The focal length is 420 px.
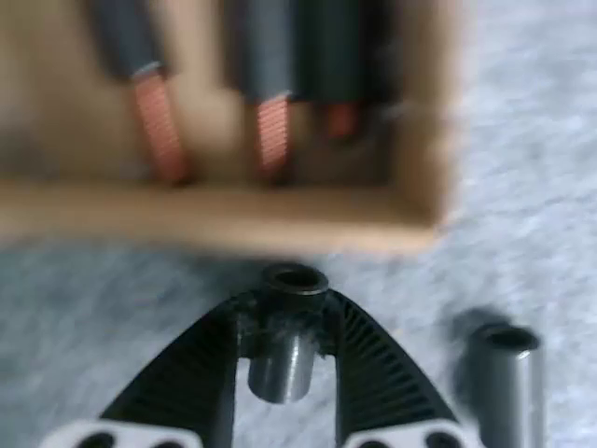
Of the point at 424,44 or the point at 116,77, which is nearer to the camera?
the point at 424,44

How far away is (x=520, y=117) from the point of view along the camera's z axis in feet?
0.365

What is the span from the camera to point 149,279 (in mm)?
129

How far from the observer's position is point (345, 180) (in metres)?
0.117

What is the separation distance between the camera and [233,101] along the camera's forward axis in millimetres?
114

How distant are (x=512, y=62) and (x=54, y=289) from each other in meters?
0.147

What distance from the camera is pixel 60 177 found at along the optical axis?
12.1 cm

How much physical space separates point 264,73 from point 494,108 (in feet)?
0.200

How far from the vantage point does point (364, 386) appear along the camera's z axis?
9.0 centimetres

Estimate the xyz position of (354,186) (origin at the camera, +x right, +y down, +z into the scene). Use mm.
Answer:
(12, -11, 116)

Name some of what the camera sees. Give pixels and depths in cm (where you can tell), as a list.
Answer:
- grey counter [541,187]: 11.5 cm
- brown cardboard box [234,221]
- short dark metal sleeve [282,367]: 10.6 cm

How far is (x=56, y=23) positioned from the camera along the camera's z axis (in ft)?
0.365

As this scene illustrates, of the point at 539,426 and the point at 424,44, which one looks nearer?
the point at 424,44

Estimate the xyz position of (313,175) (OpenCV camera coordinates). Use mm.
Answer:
(1, -14, 117)

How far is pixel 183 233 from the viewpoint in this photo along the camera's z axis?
0.078 metres

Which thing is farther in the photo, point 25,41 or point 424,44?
point 25,41

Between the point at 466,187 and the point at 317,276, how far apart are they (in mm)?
48

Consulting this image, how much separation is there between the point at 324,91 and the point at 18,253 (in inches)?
4.16
